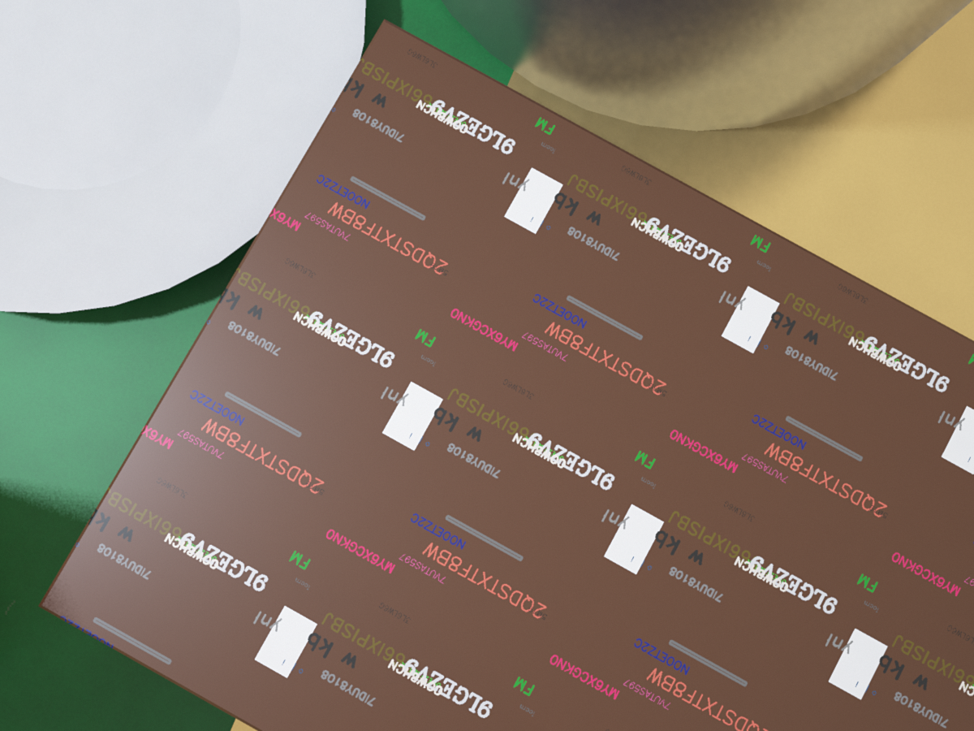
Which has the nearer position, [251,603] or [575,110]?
[251,603]

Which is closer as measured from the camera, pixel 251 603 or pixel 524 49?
pixel 251 603

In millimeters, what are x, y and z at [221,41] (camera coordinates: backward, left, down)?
(-311, 79, -96)

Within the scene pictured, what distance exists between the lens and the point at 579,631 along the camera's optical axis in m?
0.240

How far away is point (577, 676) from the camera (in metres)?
0.239

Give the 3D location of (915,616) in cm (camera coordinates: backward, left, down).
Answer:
(-24.3, -9.9, 5.8)

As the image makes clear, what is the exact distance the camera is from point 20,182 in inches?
12.02

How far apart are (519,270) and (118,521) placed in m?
0.109

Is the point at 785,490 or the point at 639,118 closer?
the point at 785,490

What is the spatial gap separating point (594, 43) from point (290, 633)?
0.534 ft

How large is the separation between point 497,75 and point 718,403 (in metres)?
0.130

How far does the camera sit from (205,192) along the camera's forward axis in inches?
11.76

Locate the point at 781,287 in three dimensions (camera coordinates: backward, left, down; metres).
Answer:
(-0.249, -0.070, -0.019)

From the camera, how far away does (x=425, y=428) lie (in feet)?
0.800

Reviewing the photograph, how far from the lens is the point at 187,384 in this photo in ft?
0.799

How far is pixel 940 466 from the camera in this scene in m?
0.246

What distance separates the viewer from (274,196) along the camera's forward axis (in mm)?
293

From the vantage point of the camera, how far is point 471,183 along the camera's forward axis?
250 millimetres

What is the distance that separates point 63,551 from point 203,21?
16.0cm

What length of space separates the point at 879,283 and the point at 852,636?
11.7cm

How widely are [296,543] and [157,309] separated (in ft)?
0.336
